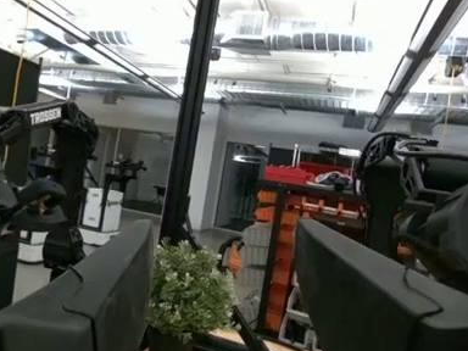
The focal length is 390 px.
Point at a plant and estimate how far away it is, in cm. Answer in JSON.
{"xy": [191, 289], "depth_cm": 58.7}
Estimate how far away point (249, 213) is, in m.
5.342
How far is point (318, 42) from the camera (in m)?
3.904
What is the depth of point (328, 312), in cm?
8.5
